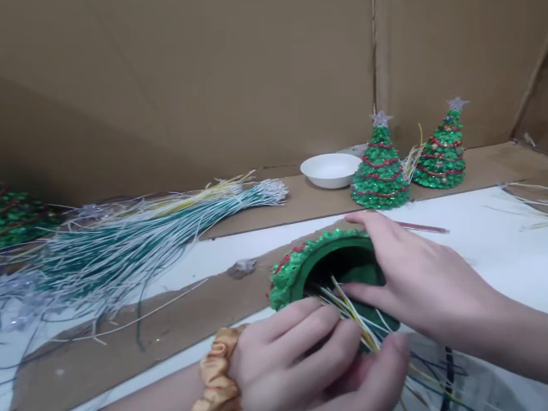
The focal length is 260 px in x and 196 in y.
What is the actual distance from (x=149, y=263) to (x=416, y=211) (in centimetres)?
39.5

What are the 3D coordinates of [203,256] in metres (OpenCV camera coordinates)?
(-0.090, 0.092, 0.421)

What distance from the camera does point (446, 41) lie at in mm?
343

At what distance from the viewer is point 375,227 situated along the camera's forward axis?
17.8 centimetres

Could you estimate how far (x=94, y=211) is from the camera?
586 millimetres

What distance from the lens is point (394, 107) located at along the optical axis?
43.3 cm

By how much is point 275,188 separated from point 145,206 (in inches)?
9.47

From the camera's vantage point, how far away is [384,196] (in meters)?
0.39

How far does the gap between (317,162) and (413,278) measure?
390 millimetres

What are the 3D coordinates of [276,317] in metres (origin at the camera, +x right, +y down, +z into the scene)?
(0.004, 0.080, 0.158)

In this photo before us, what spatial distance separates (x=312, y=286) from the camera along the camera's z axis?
22.2 centimetres

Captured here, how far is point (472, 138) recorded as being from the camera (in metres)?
0.49

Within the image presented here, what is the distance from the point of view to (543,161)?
40.6 centimetres

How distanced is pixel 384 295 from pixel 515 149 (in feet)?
1.95

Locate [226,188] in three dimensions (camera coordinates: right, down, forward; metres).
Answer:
(-0.080, -0.043, 0.514)

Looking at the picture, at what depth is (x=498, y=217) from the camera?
0.33 meters

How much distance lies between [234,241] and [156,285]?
0.11 metres
